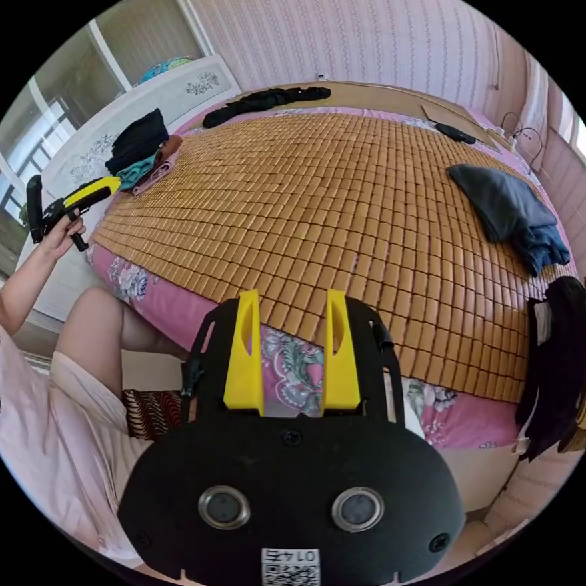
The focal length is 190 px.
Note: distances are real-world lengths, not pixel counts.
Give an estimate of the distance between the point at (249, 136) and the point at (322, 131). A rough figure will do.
Approximately 28 centimeters.
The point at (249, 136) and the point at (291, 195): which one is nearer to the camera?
It looks like the point at (291, 195) is nearer.
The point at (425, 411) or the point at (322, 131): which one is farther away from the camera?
That would be the point at (322, 131).
